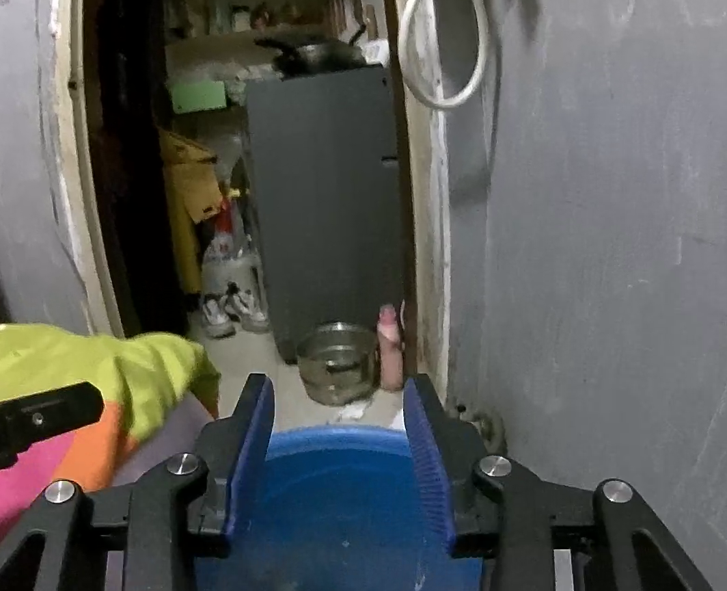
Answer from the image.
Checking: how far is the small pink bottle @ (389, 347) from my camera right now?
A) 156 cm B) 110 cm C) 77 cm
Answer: B)
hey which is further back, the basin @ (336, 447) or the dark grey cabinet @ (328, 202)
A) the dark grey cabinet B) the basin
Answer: A)
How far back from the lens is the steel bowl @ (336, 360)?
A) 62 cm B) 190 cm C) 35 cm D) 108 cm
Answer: D)
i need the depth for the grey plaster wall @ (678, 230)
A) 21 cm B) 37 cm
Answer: B)
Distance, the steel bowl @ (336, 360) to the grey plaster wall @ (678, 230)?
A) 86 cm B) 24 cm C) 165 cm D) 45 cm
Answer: A)
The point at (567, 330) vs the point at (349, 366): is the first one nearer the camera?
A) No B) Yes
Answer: B)
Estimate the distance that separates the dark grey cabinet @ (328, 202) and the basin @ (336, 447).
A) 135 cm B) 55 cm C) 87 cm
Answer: C)
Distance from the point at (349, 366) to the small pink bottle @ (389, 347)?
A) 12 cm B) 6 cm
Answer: A)
